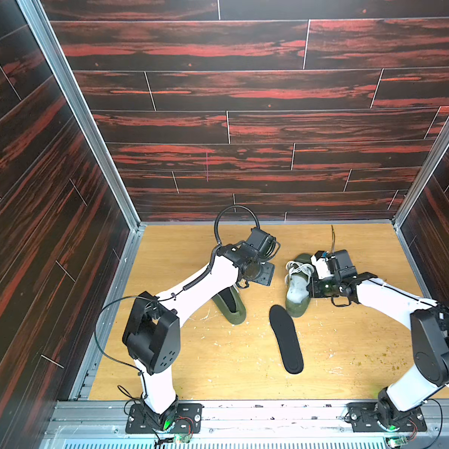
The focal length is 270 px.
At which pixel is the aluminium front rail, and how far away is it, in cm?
(78, 424), 74.1 cm
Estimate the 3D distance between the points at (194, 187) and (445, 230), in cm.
93.1
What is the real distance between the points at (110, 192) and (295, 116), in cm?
75.8
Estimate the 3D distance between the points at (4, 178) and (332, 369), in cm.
98.0
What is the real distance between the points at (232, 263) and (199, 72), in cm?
57.4
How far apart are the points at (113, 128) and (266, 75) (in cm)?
53.0
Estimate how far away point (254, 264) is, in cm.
64.4
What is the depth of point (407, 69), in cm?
78.2
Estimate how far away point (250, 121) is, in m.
0.884
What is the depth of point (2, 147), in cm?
61.0
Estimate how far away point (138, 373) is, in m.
0.529
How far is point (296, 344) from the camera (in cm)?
87.9
